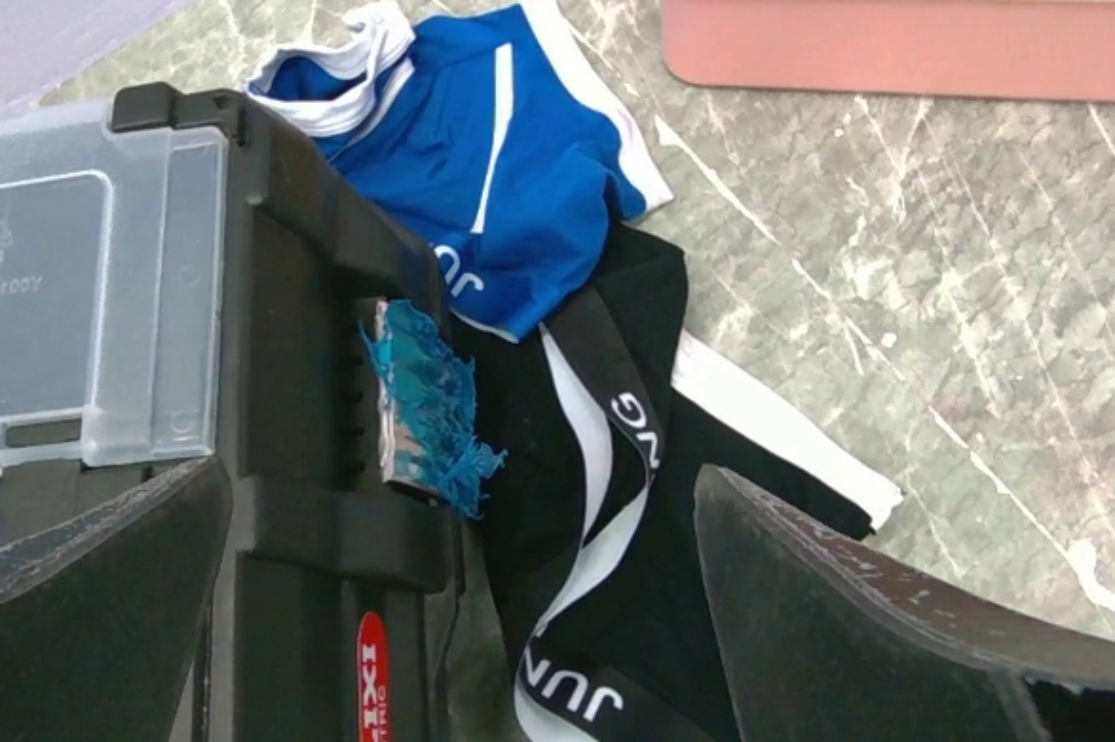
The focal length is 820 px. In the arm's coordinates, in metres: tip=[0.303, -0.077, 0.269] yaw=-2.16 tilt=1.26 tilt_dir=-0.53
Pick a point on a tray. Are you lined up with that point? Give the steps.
Tray: at (1034, 12)
Spot straight below the gripper: (562, 612)
Gap right in the image ≈ 0.224 m
Gap up in the image ≈ 0.258 m
Image right, in the arm's axes = (cos(yaw), sin(yaw)) = (cos(-2.16), sin(-2.16)) = (-0.556, -0.831)
Image up, in the arm's axes = (-sin(yaw), cos(yaw)) = (0.831, -0.556)
Move = gap right × image right + gap up × image up = 0.224 × (-0.556, -0.831) + 0.258 × (0.831, -0.556) = (0.090, -0.330) m
Goal = tip + move = (0.303, -0.077) + (0.090, -0.330) = (0.393, -0.407) m
Distance to move = √(0.090² + (-0.330)²) = 0.342 m
Lined up (within 0.02 m)? 0.342 ≥ 0.02, so no
